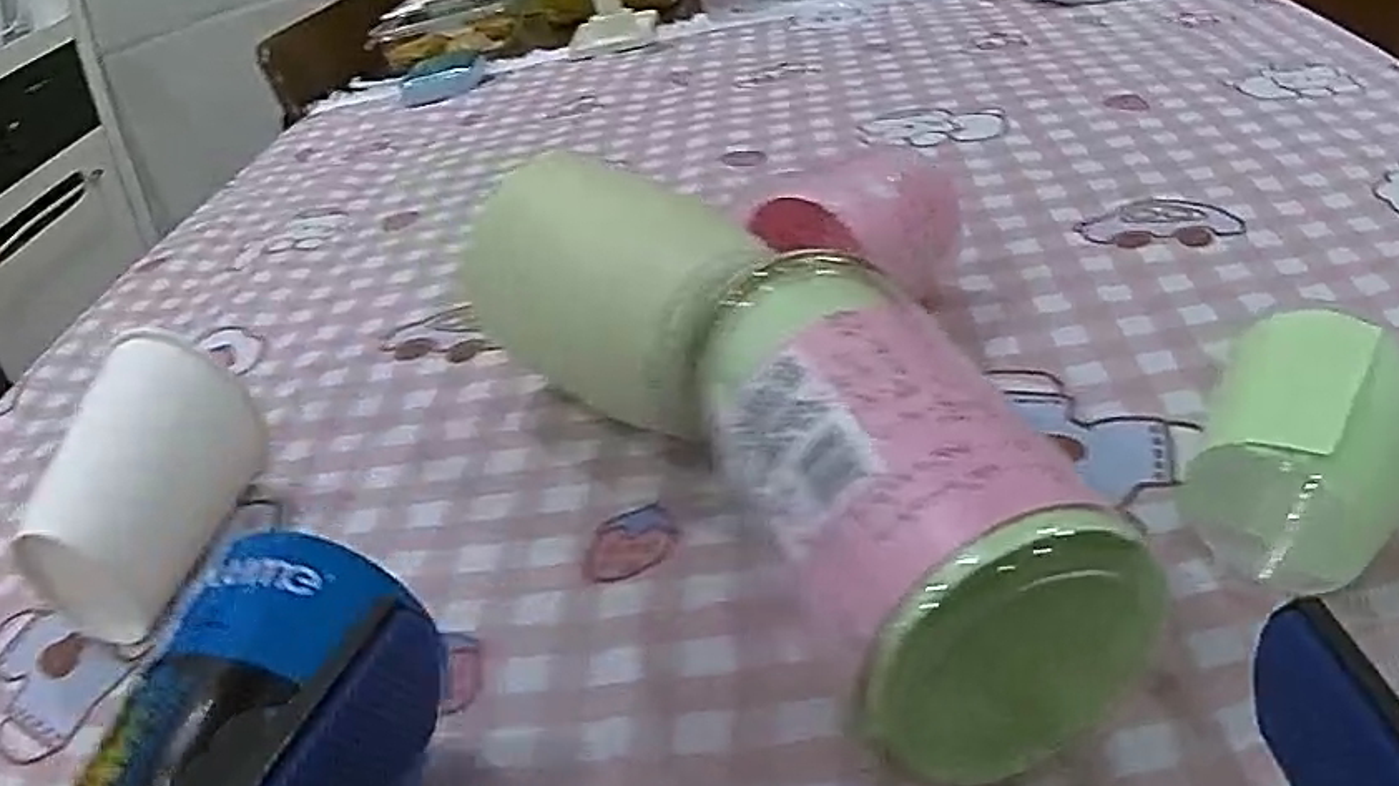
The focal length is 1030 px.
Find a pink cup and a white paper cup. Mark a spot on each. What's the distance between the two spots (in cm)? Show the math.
Pink cup: pixel (889, 208), depth: about 34.4 cm
White paper cup: pixel (160, 456), depth: about 26.8 cm
Difference in the image plane: about 24.2 cm
Depth difference = 34.4 - 26.8 = 7.6 cm
Straight-line distance = sqrt(difference in the image plane^2 + depth difference^2) = sqrt(24.2^2 + 7.6^2) = 25.4 cm
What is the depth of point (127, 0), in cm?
124.4
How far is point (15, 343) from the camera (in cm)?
107.8
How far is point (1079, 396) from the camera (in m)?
0.317
